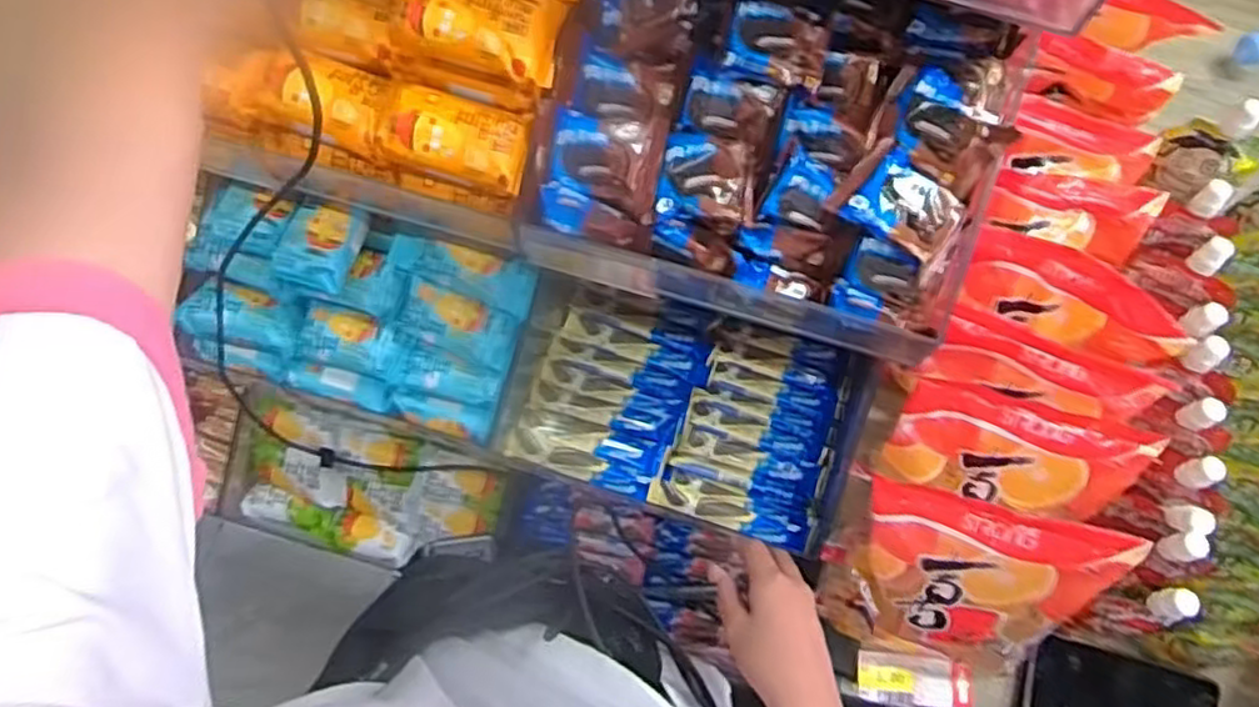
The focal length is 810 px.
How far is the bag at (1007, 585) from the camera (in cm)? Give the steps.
Endpoints: (846, 489), (1147, 558)
True size ≈ 22.7 cm
Size in the image = √((1147 − 846)² + (558 − 489)²) = 309 px
Distance = focal length × true size / size in the image = 810 × 22.7 / 309 = 59.5 cm
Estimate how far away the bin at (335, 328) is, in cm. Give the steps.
Endpoints: (187, 252), (514, 357)
True size ≈ 29.3 cm
Size in the image = √((514 − 187)² + (357 − 252)²) = 343 px
Distance = focal length × true size / size in the image = 810 × 29.3 / 343 = 69.2 cm
